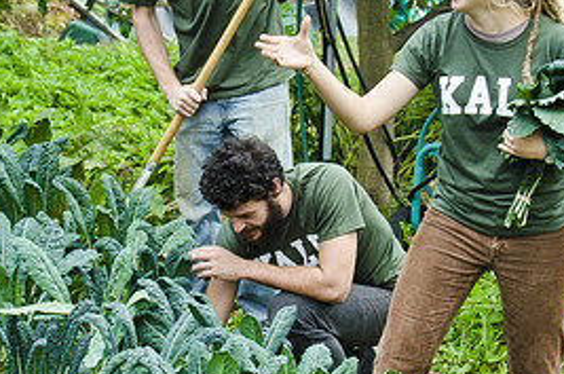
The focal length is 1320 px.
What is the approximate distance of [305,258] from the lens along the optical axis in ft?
15.7

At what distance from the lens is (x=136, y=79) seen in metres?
9.78

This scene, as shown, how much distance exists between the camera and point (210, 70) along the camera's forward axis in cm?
499

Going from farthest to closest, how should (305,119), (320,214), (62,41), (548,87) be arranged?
1. (62,41)
2. (305,119)
3. (320,214)
4. (548,87)

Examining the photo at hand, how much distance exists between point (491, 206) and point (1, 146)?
8.27 ft

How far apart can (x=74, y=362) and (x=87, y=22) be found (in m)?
8.24

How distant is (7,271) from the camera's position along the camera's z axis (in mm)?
4606

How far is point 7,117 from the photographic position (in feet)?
27.5

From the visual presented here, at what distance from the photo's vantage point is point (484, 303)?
6116 mm

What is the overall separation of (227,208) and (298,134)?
3006mm

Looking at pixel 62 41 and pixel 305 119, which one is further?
pixel 62 41

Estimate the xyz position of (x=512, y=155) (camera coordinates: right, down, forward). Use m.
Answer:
(0.68, -0.09, 4.00)

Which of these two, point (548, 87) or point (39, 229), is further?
point (39, 229)

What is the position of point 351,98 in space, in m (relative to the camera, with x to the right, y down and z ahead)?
(0.22, -0.28, 4.24)

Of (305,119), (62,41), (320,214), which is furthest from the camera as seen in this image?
(62,41)

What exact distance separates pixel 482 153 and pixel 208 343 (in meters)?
1.04

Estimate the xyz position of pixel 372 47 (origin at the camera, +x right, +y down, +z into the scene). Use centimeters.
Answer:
(49, -76, 726)

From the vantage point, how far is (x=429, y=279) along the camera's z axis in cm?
419

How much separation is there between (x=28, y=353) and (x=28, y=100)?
481cm

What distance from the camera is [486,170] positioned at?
13.3 feet

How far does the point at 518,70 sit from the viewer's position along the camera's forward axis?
4.00m

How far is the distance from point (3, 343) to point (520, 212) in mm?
1760
